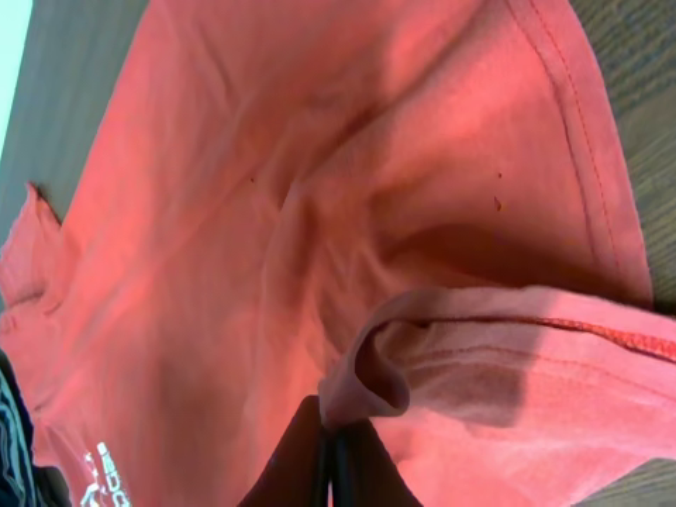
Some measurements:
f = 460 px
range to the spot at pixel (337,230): 0.228 m.
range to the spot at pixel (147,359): 0.367 m.
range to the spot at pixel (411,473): 0.210 m.
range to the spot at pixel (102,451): 0.451 m.
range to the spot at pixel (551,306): 0.156 m.
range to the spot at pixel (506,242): 0.179 m.
